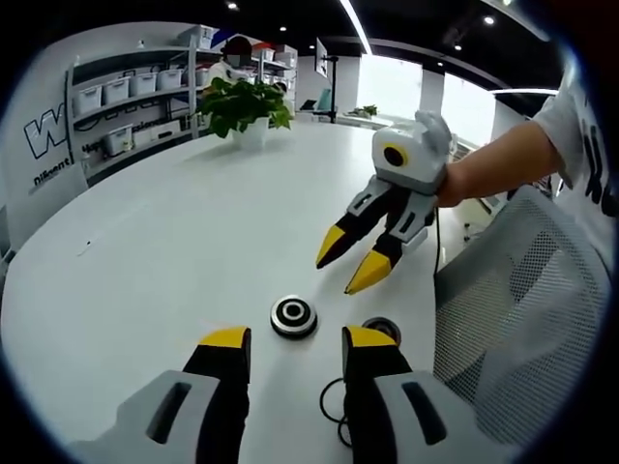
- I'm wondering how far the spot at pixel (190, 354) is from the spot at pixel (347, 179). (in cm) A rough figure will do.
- approx. 48 centimeters
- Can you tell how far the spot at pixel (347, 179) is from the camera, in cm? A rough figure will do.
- approx. 50 centimeters
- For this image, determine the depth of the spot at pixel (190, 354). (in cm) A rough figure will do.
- approx. 15 centimeters
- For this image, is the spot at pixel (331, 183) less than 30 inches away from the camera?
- yes
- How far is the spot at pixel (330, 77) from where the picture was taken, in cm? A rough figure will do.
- approx. 413 centimeters
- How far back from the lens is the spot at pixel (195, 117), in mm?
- approx. 1908 millimeters
